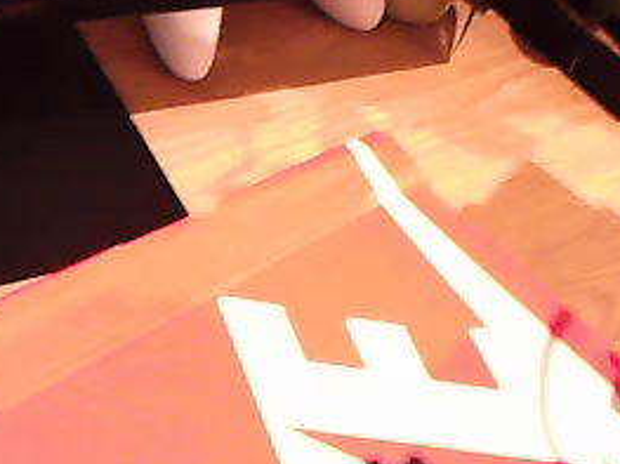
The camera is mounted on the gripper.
> depth from camera for the point at x=177, y=60
Use a full sentence.
In camera coordinates, the point at x=177, y=60 has a depth of 56.9 cm.
> Compare the depth of the point at x=81, y=253 and the point at x=411, y=83; which is closer to the camera? Use a full sentence.
Looking at the point at x=81, y=253 and the point at x=411, y=83, the camera sits closer to the point at x=81, y=253.
> Is it the case that the point at x=302, y=462 lies farther from the camera than the point at x=159, y=151? Write 1 for yes and 0 for no.
0
> Report the depth value at the point at x=328, y=448. Use a full sentence.
From where the picture was taken, the point at x=328, y=448 is about 31.7 cm away.
> So how far away from us is the point at x=295, y=276 in this picture? Use a full sentence.
Along the camera's viewing axis, the point at x=295, y=276 is 35.9 cm out.
